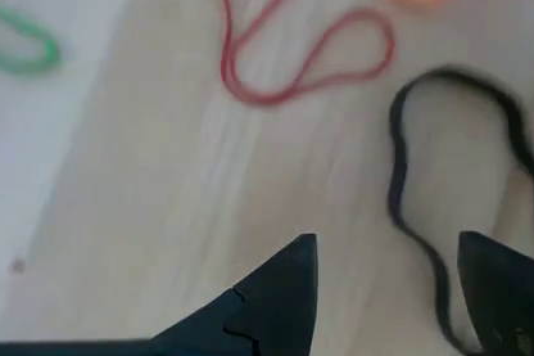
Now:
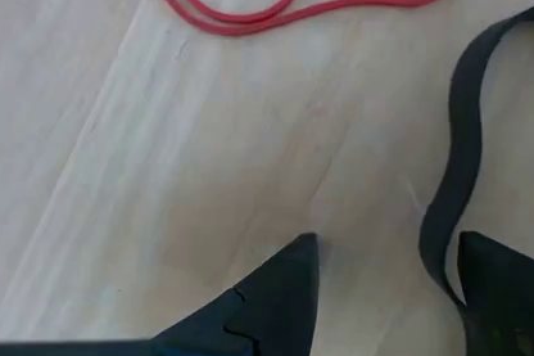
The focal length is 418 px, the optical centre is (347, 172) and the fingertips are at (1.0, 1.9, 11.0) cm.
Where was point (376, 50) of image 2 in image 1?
[348, 105]
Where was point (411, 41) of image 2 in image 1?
[366, 97]
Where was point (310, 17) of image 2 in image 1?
[309, 91]
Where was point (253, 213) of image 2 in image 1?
[288, 208]
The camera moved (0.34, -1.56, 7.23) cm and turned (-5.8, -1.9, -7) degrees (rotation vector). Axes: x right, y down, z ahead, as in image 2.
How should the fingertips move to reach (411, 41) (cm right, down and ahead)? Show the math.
Same point in image 1: (366, 97)
Lens distortion: small
With the camera's turn undone = (366, 97) rotated by (5.8, 1.9, 7) degrees = (392, 56)
Shift in x = 392 - 411 = -19 px
Pixels from centre = 392 - 347 = 45 px
Depth = (focal length * move right - pixels from centre * move ahead) / shift = (418 * 0.34 - 45 * 7.23) / (-19) = (142.12 - 325.35) / (-19) = -183.23 / (-19) = 9.6 cm
Right of the camera = (x - centre x) * depth / focal length = (411 - 347) * 9.6 / 418 = 1.5 cm
Down from the camera = (y - centre y) * depth / focal length = (41 - 172) * 9.6 / 418 = -3.0 cm
From the fingertips = (right, down, depth) - fingertips = (1.5, -3.0, 9.6) - (1.0, 1.9, 11.0) = (0.5, -4.9, -1.4) cm
Is that point where the fingertips would close? no
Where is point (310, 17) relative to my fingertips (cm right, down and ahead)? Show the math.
Same point in image 1: (309, 91)
Lens distortion: small
With the camera's turn undone = (309, 91) rotated by (5.8, 1.9, 7) degrees = (335, 43)
Shift in y = 43 - 17 = 26 px
Pixels from centre = 43 - 172 = -129 px
Depth = (focal length * move down - pixels from centre * move ahead) / shift = (418 * (-1.56) - (-129) * 7.23) / 26 = (-652.08 - (-932.67)) / 26 = 280.59 / 26 = 10.8 cm
Right of the camera = (x - centre x) * depth / focal length = (310 - 347) * 10.8 / 418 = -1.0 cm
Down from the camera = (y - centre y) * depth / focal length = (17 - 172) * 10.8 / 418 = -4.0 cm
From the fingertips = (right, down, depth) - fingertips = (-1.0, -4.0, 10.8) - (1.0, 1.9, 11.0) = (-2.0, -5.9, -0.2) cm
Is that point where the fingertips would close? no
